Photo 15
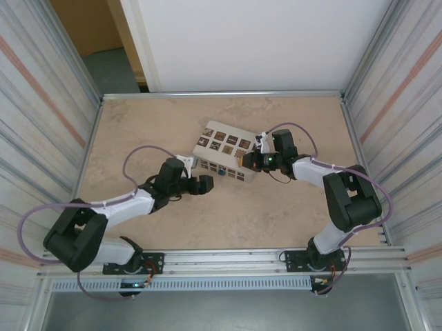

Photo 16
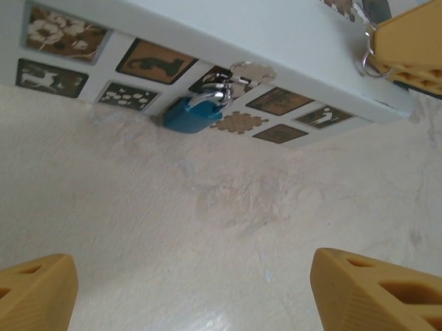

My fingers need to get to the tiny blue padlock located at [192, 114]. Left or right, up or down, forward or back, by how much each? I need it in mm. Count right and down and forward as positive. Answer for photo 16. [-2, -21, 84]
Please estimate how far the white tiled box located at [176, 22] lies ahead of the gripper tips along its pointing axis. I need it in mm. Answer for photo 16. 41
